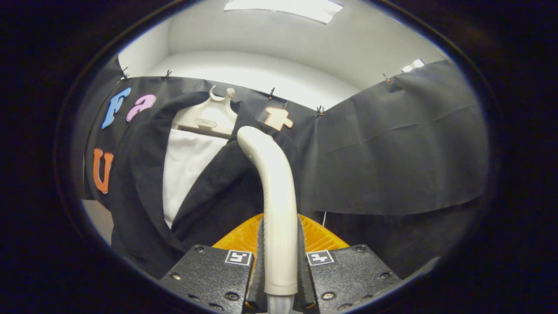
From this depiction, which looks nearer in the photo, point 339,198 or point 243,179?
point 243,179

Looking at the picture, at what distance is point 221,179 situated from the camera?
168 mm

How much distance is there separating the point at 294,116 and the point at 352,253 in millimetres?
883

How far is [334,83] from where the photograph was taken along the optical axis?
1236 millimetres

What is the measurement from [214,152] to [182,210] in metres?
0.11

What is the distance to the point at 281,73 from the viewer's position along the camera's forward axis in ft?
3.30

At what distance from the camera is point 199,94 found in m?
0.23

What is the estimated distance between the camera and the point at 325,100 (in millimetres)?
1075

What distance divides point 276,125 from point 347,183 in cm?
51.3

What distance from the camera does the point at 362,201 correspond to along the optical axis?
47.3 centimetres

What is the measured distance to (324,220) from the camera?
72.6 cm

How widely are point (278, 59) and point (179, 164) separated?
1.49 metres

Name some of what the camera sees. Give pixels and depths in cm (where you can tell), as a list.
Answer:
- white shirt (187, 165): 17.2 cm
- thin cord (324, 218)
- garment steamer (275, 192): 11.6 cm
- ceiling light (283, 8)
- dark jacket (218, 192): 16.3 cm
- pale hanger (209, 117)

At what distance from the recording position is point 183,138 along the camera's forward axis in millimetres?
180

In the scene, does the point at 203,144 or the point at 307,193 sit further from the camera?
the point at 307,193

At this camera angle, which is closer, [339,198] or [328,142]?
[339,198]

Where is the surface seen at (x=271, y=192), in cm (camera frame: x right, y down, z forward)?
(-1.0, 3.3, 11.7)

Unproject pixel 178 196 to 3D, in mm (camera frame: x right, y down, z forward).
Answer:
(-147, 62, 151)
